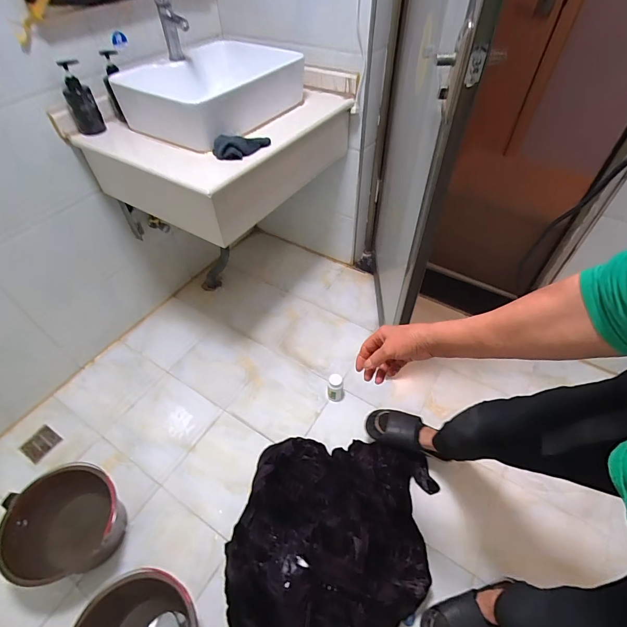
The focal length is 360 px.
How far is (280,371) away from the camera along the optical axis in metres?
1.373

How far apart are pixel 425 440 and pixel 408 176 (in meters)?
1.090

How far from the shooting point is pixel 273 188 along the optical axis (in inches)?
40.63

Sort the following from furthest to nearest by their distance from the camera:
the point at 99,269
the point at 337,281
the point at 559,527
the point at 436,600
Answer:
the point at 337,281, the point at 99,269, the point at 559,527, the point at 436,600

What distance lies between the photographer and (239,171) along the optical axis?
2.937 ft

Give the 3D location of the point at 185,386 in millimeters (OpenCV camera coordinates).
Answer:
(-477, 272, 1331)

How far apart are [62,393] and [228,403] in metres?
0.619

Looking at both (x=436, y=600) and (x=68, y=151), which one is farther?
(x=68, y=151)

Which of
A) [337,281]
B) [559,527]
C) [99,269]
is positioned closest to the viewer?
[559,527]

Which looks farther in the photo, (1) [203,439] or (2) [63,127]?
(1) [203,439]

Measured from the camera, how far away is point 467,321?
0.478 m

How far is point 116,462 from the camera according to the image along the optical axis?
1.152m

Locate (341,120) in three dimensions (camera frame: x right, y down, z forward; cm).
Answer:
(9.1, -62.8, 116.5)

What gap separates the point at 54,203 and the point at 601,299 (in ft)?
4.380

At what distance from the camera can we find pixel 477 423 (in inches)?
27.64

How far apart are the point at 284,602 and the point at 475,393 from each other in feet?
2.802

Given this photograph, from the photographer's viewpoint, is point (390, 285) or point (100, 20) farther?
point (390, 285)

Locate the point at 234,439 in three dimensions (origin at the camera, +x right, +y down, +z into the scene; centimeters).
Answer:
(-26.7, 42.5, 120.5)

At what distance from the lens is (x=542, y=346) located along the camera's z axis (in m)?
0.414

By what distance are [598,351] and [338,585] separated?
82.9 cm

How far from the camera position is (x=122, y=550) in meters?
1.027

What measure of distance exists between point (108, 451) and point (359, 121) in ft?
4.549

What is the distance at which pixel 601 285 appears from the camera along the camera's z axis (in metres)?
0.351
